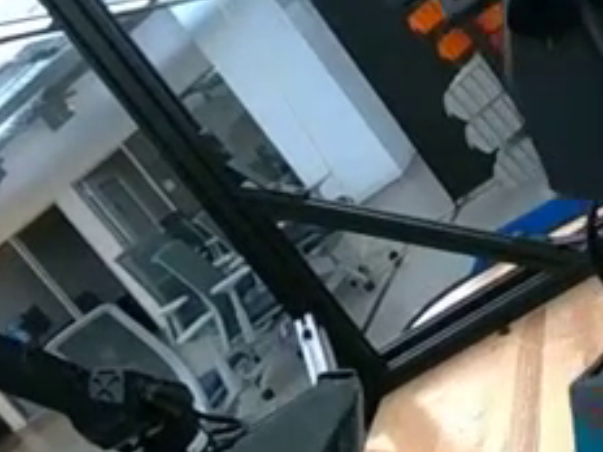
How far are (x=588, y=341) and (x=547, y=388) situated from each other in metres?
0.050

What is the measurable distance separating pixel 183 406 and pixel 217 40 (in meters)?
4.181

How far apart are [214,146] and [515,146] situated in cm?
227.7

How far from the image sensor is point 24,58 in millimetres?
4697

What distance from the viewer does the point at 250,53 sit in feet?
15.947

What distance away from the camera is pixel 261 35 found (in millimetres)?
4814

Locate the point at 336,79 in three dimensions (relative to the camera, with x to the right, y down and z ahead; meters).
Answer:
(0.212, -0.818, 4.756)

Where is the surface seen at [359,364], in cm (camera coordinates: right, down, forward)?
(5.8, 13.3, 80.0)

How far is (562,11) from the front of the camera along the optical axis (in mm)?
206

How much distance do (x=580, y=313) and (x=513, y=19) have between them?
49.4cm

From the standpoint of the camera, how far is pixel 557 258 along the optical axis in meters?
0.711

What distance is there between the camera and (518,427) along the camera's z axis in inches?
22.30

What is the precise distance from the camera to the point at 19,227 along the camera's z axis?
4.840m

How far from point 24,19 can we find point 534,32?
4641mm

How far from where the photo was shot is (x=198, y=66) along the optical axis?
490.3cm

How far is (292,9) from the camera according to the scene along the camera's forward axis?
4717 mm

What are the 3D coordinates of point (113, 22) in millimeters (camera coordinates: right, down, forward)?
(-161, -177, 763)
